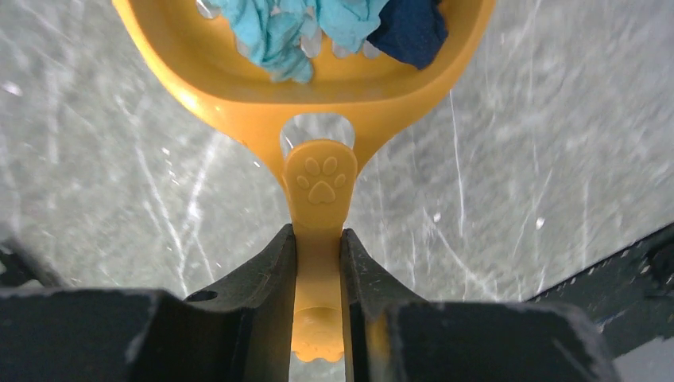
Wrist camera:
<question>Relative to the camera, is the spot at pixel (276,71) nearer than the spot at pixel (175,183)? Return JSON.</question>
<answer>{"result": true}</answer>
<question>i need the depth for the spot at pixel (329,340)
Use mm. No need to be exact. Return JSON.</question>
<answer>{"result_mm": 144}</answer>
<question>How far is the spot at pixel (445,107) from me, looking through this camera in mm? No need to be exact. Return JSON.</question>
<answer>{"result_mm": 314}</answer>
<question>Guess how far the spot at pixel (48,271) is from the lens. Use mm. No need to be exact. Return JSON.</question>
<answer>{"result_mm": 334}</answer>
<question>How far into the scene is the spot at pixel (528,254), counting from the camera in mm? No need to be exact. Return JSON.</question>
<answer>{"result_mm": 352}</answer>
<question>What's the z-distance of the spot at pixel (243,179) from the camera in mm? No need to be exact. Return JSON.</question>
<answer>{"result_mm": 322}</answer>
